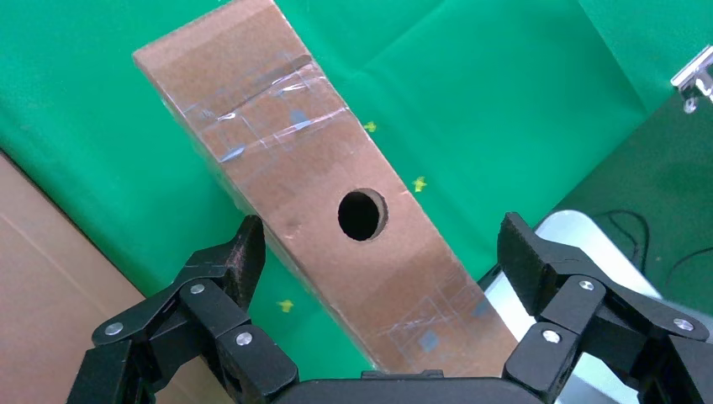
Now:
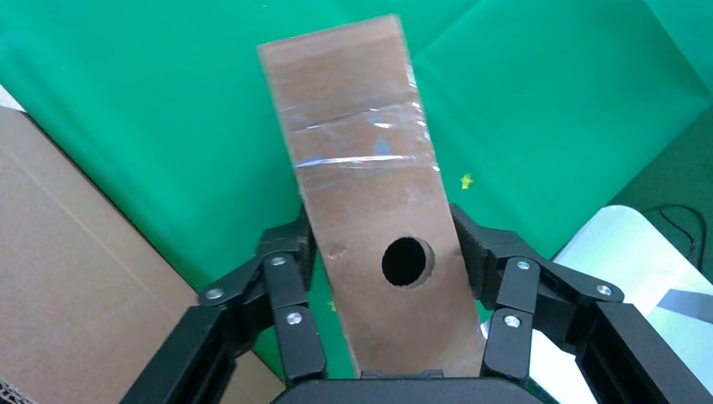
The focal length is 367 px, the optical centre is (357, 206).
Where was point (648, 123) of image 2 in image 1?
[591, 132]
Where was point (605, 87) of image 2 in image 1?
[552, 97]
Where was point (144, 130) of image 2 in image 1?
[86, 122]
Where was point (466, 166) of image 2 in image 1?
[419, 169]
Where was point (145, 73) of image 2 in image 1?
[88, 63]
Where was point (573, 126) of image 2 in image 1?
[521, 133]
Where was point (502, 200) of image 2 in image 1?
[453, 203]
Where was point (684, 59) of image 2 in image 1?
[622, 74]
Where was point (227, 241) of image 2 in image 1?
[174, 240]
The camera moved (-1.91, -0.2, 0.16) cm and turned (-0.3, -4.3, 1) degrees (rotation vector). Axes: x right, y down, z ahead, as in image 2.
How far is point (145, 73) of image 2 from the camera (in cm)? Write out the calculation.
Same point in image 1: (88, 63)
Lens distortion: small
Corrected for the turn = (88, 63) rotated by (0.3, 4.3, -1) degrees = (125, 72)
Parallax in x = 125 - 145 = -20 px
Pixels from centre = 125 - 357 = -232 px
Depth = (focal length * move right - pixels from centre * move ahead) / parallax = (367 * (-1.91) - (-232) * 0.16) / (-20) = (-700.97 - (-37.12)) / (-20) = -663.85 / (-20) = 33.2 cm
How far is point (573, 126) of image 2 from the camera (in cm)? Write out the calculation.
Same point in image 1: (521, 133)
Lens distortion: small
Corrected for the turn = (521, 133) rotated by (0.3, 4.3, -1) degrees = (554, 125)
Parallax in x = 554 - 573 = -19 px
Pixels from centre = 554 - 357 = 197 px
Depth = (focal length * move right - pixels from centre * move ahead) / parallax = (367 * (-1.91) - 197 * 0.16) / (-19) = (-700.97 - 31.52) / (-19) = -732.49 / (-19) = 38.6 cm
